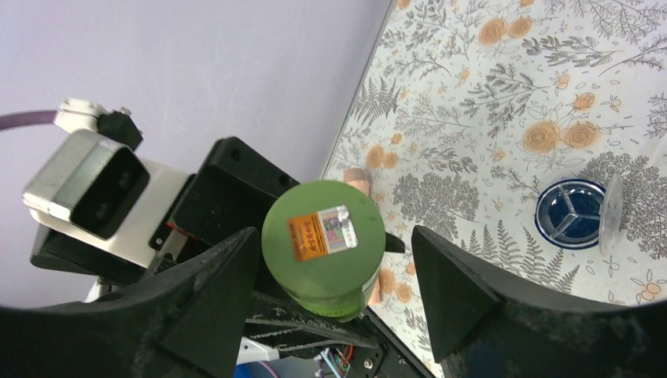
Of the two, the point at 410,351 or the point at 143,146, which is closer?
the point at 410,351

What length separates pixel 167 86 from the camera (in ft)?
1.935

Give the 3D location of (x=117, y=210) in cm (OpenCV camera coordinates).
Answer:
(-11.3, 0.9, 17.4)

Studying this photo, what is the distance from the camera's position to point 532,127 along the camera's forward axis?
0.414 m

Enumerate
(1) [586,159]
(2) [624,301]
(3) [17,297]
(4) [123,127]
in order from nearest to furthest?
(4) [123,127] → (2) [624,301] → (1) [586,159] → (3) [17,297]

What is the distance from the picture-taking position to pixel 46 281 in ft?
2.044

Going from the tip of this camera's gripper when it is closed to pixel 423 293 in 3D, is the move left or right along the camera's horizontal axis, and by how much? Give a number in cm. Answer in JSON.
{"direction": "right", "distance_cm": 3.5}

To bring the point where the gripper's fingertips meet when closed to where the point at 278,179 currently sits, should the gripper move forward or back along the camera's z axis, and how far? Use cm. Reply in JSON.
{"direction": "forward", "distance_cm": 6.0}

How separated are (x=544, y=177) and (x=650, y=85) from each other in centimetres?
12.7

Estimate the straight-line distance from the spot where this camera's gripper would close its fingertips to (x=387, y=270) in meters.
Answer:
0.423

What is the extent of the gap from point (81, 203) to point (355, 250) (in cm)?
12.1

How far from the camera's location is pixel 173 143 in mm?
631

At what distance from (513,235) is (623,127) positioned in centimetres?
15.6

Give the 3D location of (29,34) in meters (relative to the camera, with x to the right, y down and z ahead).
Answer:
(-0.434, -0.224, 0.476)

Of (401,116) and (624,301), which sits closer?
(624,301)

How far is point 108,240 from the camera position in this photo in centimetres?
17.7

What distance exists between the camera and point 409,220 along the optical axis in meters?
0.535

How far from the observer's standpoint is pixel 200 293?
89 millimetres

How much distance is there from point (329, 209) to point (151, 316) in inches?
3.59

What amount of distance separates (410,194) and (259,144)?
13.73 inches

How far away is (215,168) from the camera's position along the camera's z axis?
199mm

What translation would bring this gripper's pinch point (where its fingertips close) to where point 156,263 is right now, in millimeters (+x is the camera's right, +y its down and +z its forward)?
(-92, 18, 25)

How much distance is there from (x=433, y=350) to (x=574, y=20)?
45.3 cm

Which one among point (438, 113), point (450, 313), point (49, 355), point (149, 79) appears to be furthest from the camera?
point (149, 79)

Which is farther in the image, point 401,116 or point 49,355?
point 401,116

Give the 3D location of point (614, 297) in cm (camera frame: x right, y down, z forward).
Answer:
(26.8, 10.1, 32.5)

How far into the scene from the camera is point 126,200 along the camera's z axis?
0.179 meters
